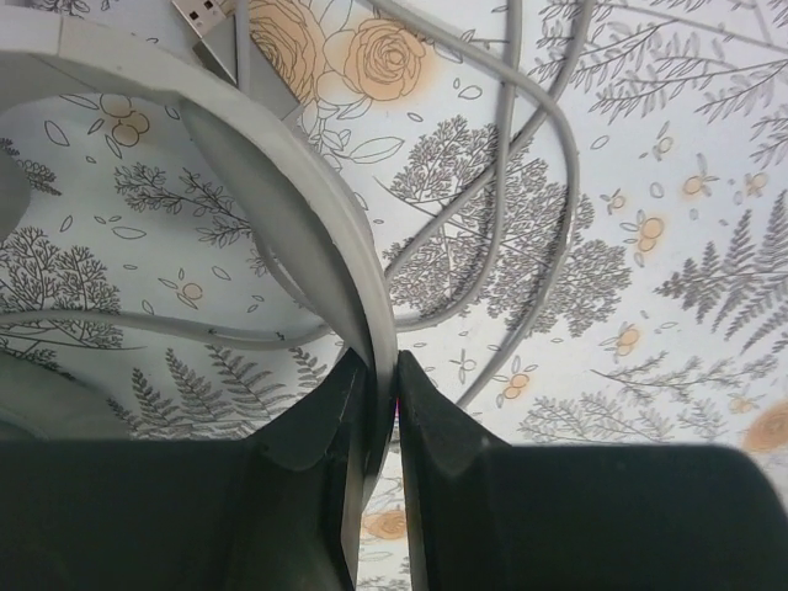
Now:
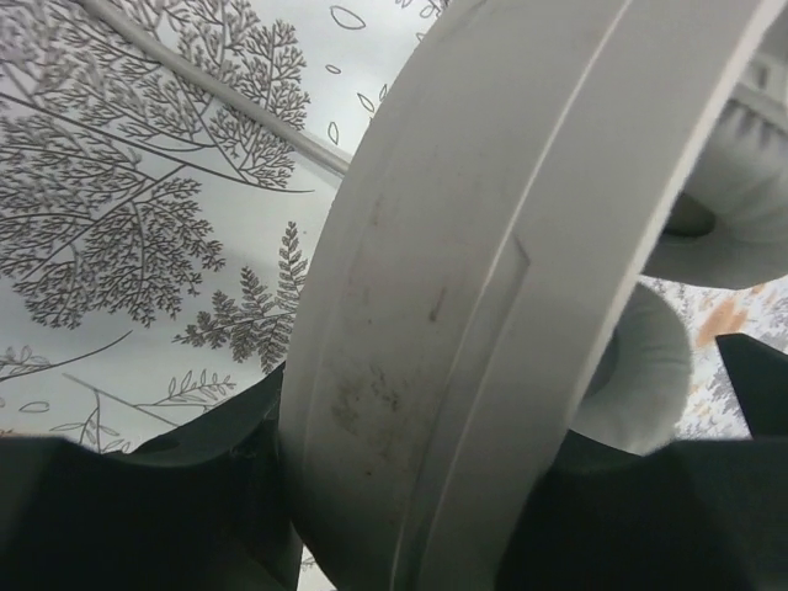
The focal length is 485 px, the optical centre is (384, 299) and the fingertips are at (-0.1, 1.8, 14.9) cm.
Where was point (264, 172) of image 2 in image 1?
[100, 339]
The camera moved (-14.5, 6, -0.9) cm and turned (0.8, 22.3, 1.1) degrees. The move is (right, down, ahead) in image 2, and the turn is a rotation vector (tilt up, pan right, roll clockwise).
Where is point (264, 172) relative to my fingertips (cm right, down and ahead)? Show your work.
Same point in image 1: (100, 339)
Lens distortion: small
Without the rotation = (100, 339) rotated by (-0.8, -22.3, -1.1) degrees = (-251, 374)
Disparity in x = -251 - 264 = -515 px
Pixels from centre = -251 - 384 = -635 px
Depth = (focal length * move right - pixels from centre * move ahead) / disparity = (485 * (-14.5) - (-635) * (-0.9)) / (-515) = (-7032.5 - 571.5) / (-515) = -7604 / (-515) = 14.8 cm
Right of the camera = (x - centre x) * depth / focal length = (264 - 384) * 14.8 / 485 = -3.7 cm
Down from the camera = (y - centre y) * depth / focal length = (172 - 299) * 14.8 / 485 = -3.9 cm
From the fingertips = (right, down, depth) - fingertips = (-3.7, -3.9, 14.8) - (-0.1, 1.8, 14.9) = (-3.6, -5.7, -0.1) cm
If I closed now, would that point be between the fingertips? no
